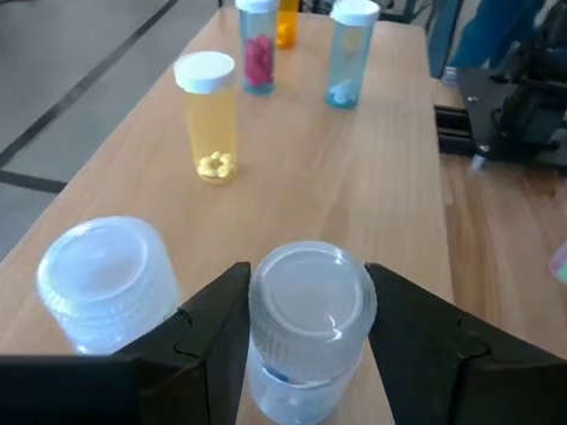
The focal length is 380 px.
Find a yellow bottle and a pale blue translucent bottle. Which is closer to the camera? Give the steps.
Yellow bottle: at (203, 69), depth ~ 16.8 cm
Pale blue translucent bottle: at (359, 21), depth ~ 22.1 cm
Depths: 16.8 < 22.1
Answer: yellow bottle
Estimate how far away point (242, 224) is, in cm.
16.9
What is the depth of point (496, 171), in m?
0.410
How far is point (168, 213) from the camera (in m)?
0.172
